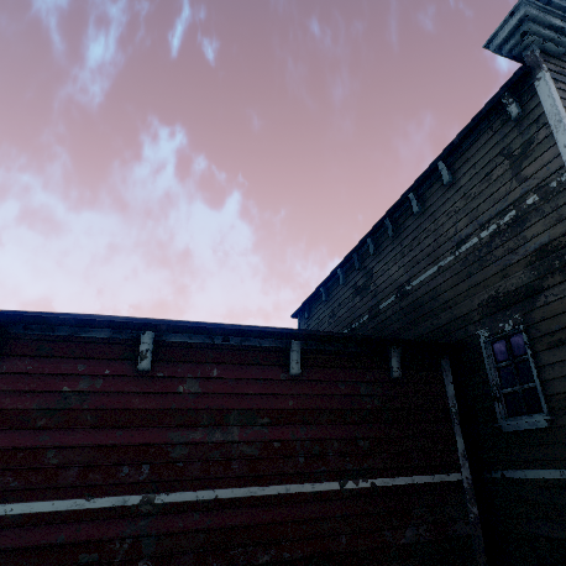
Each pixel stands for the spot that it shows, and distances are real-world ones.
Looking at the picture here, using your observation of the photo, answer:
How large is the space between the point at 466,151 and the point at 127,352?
7.17m

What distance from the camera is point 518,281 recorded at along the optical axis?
6.20 metres

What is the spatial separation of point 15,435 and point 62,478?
0.74 m

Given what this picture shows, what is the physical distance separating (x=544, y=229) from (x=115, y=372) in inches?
257

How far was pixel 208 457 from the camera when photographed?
5.17 meters

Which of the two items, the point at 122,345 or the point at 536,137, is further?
the point at 536,137

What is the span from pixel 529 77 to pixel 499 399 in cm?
540

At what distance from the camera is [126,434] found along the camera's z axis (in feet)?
16.5

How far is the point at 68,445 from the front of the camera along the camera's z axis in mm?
4804

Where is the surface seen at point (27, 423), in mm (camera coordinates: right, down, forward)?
(-2975, 1650, 4793)

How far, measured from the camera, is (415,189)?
30.0 ft

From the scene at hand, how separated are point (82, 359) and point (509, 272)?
6.59m

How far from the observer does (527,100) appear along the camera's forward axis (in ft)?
21.2

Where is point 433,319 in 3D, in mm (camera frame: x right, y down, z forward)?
(3197, 780, 8184)

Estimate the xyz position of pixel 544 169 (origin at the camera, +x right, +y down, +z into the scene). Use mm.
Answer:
(4101, -1768, 5991)

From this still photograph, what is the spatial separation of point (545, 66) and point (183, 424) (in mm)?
7896

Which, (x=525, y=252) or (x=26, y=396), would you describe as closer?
(x=26, y=396)

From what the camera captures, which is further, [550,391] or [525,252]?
[525,252]

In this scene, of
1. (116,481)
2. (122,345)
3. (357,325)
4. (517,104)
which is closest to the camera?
(116,481)

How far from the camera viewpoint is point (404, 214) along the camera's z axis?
9.68 meters

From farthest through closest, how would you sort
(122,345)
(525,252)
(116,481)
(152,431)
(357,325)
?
(357,325), (525,252), (122,345), (152,431), (116,481)

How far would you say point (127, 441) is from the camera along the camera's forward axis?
4.99 metres

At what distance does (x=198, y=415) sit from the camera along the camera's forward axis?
536cm
